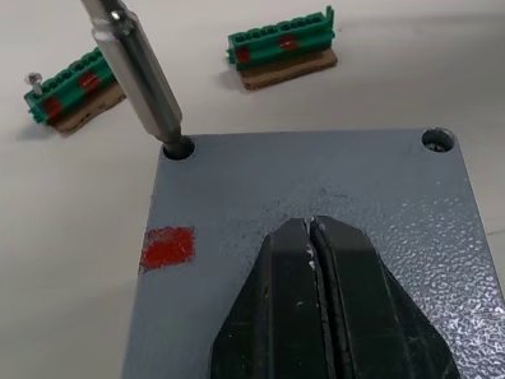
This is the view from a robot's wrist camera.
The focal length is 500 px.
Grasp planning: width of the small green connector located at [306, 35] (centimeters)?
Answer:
1.5 cm
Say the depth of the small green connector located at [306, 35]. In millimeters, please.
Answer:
215 mm
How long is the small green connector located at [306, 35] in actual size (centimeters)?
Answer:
4.7 cm
